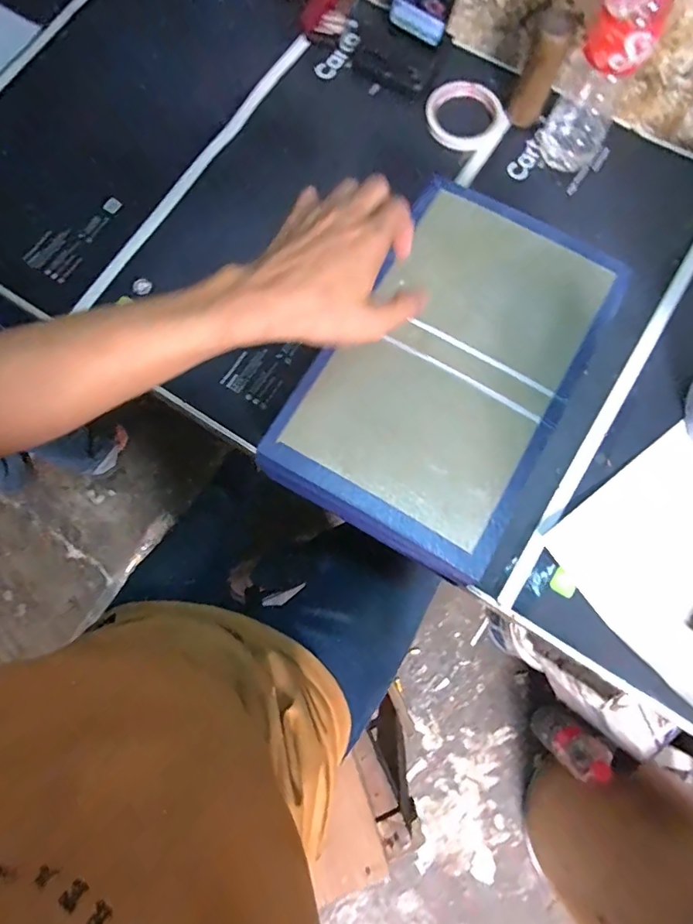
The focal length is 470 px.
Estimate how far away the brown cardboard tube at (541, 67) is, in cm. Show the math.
Edges: (565, 8), (519, 128)
Physical size ~ 15.2 cm
Size in the image = sqrt((565 - 519)**2 + (128 - 8)**2) = 129 px
Depth = focal length * physical size / size in the image = 470 * 15.2 / 129 = 55.4 cm
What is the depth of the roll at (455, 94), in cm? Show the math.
Edges: (424, 115), (505, 115)
Physical size ~ 10.4 cm
Size in the image = 505 - 424 = 81 px
Depth = focal length * physical size / size in the image = 470 * 10.4 / 81 = 60.3 cm
